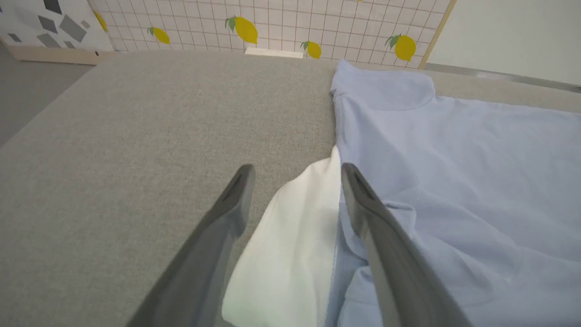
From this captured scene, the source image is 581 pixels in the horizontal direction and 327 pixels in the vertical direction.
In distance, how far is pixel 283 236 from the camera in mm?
172

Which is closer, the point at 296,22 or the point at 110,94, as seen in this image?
the point at 110,94

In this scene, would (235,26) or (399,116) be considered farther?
(235,26)

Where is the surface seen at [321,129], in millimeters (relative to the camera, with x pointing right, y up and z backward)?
(36, 30, -249)

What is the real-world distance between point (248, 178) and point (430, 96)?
0.30 metres

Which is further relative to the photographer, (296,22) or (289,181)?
(296,22)

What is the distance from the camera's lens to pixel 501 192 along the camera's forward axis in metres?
0.21

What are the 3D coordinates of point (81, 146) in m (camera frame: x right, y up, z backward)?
(-0.218, 0.010, -0.224)

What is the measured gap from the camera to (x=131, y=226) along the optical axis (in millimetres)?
172

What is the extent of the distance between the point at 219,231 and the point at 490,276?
8.22 inches

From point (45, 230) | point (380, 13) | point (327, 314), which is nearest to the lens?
point (327, 314)

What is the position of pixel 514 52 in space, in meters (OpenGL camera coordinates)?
(1.015, 0.462, -0.942)

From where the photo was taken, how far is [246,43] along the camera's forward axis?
0.84 meters

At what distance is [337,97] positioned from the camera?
0.892ft

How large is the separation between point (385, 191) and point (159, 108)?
0.27m

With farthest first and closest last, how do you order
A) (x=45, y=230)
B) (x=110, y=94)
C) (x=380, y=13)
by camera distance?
(x=380, y=13) → (x=110, y=94) → (x=45, y=230)

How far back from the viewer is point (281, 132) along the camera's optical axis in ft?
0.80

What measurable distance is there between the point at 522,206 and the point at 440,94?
18.4 cm

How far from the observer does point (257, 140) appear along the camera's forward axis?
0.23m

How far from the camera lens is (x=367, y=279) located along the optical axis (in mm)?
148

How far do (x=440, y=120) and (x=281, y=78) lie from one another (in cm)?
21.6

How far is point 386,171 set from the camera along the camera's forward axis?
204mm

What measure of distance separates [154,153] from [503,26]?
1327 mm
